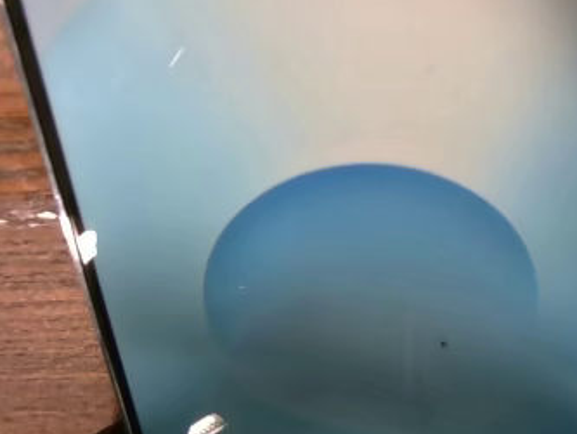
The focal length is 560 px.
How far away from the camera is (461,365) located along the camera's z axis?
7.4 cm

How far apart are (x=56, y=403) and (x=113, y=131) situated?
5.4cm

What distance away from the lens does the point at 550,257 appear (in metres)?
0.066

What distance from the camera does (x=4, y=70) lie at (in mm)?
68

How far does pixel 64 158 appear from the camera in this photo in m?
0.068

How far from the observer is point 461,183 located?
63mm

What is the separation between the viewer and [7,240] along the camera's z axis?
80 millimetres

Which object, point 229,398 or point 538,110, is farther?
point 229,398

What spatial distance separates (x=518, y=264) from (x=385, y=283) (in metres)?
0.017

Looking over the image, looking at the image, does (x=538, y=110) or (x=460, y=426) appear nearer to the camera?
(x=538, y=110)

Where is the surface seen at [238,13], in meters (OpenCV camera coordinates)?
(-0.005, -0.020, 0.058)

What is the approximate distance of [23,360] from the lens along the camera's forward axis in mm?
92

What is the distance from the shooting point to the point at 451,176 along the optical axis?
6.3 cm

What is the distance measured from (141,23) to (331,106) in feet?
0.068

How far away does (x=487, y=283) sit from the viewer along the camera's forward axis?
68 millimetres

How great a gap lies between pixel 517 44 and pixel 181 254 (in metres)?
0.045

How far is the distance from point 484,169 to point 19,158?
0.184 feet

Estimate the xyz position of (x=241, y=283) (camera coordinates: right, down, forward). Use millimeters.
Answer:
(-6, 9, 72)

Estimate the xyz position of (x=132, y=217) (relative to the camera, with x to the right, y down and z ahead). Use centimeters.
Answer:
(-1.8, 0.0, 7.0)
